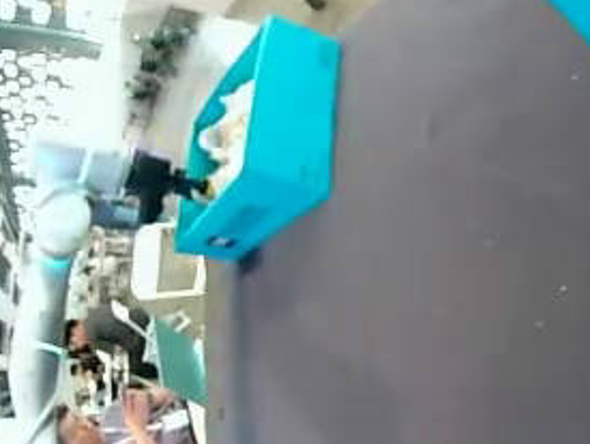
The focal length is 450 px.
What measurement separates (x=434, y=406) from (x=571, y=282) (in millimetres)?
186

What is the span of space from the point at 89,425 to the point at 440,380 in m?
1.817

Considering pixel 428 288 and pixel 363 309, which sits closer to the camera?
pixel 428 288

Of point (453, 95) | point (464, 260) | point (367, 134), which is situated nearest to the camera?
point (464, 260)

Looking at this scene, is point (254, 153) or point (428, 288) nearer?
point (428, 288)

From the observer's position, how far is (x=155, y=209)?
791 millimetres

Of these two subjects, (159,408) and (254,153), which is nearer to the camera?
(254,153)

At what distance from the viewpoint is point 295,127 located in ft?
2.128

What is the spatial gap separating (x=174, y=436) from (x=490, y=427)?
1715 millimetres

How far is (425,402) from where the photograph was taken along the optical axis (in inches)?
15.90

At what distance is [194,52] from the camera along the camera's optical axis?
643.7 cm

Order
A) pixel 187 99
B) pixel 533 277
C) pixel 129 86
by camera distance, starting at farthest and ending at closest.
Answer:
pixel 129 86 → pixel 187 99 → pixel 533 277

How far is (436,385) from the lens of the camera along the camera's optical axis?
39.6 centimetres

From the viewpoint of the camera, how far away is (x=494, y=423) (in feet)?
1.072

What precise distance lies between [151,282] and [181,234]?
178.7 centimetres

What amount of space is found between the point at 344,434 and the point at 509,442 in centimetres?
25.1

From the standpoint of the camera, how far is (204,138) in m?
0.909

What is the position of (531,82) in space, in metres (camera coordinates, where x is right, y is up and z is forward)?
(0.208, 0.144, 0.376)

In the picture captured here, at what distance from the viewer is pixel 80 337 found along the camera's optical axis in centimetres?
389.5

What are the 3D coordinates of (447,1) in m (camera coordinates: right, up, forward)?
(0.168, 0.300, 0.526)

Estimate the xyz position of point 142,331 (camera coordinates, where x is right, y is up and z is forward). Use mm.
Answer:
(-1535, -939, 4171)

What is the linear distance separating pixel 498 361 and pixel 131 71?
24.676ft

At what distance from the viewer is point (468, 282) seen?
1.274 ft
